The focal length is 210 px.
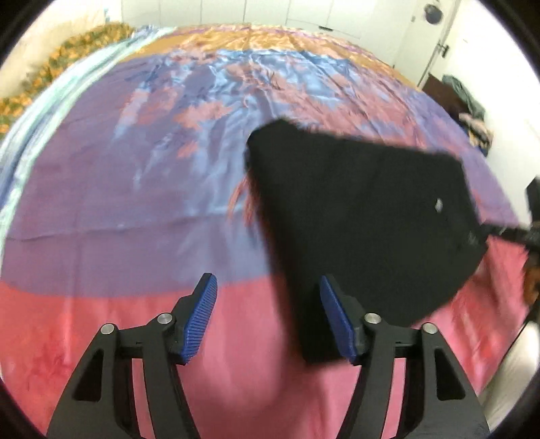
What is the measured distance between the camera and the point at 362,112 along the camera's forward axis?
13.36 inches

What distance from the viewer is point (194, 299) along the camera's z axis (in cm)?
8.8

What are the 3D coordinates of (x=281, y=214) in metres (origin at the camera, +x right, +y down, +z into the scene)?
(0.013, -0.007, 0.178)

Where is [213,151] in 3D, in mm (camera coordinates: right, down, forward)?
(-66, -90, 243)

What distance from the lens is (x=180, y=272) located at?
0.17 metres

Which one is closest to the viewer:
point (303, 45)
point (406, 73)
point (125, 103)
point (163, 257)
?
point (163, 257)

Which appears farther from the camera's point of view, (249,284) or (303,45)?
(303,45)

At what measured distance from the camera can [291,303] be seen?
166 millimetres

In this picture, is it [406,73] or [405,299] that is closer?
[405,299]

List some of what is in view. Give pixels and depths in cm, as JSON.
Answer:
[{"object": "patterned bedspread", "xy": [135, 202], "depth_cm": 19.7}, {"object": "folded black pants", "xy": [364, 216], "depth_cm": 17.4}]

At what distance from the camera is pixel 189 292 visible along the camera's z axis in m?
0.16

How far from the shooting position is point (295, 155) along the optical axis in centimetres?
21.5

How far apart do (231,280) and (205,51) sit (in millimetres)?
674

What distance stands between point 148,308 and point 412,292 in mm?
228

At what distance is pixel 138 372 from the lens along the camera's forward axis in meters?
0.12

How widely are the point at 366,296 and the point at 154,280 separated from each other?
0.18 meters

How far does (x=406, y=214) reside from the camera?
0.589 ft

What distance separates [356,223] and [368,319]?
116mm
